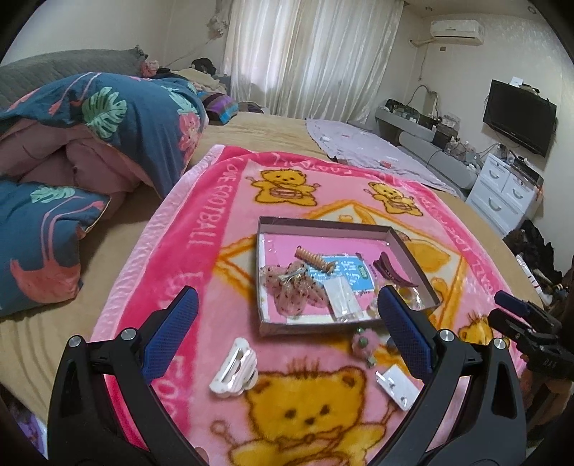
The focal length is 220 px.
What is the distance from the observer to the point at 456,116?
1.655m

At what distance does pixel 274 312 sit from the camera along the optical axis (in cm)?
29.7

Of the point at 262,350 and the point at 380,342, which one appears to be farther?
the point at 380,342

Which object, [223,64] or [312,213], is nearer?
[312,213]

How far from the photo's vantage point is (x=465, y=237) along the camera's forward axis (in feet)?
1.873

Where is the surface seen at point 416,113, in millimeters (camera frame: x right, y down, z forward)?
(1745, -1546, 2297)

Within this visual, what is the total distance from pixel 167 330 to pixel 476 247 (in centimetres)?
82.7

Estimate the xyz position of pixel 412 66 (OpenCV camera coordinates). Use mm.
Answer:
(1830, -2347, 2153)

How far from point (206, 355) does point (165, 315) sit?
7.77 inches

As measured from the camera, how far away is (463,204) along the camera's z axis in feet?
2.823

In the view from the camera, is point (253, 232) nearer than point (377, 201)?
Yes

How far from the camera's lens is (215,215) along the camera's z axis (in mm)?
458

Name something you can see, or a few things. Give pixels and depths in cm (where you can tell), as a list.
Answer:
- shallow box [409, 260]: 40.1 cm
- lilac cloth [362, 143]
- pink pompom clip [362, 342]: 23.9 cm
- tan bed [54, 323]
- spotted pink bow [298, 290]: 30.2 cm
- rumpled blue floral quilt [108, 118]

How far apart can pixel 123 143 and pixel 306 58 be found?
8.680 ft

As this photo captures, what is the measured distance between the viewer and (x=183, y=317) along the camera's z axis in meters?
0.090

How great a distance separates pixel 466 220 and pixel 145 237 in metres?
1.072

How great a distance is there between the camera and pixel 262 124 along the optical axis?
1250 mm

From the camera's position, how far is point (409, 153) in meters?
2.053
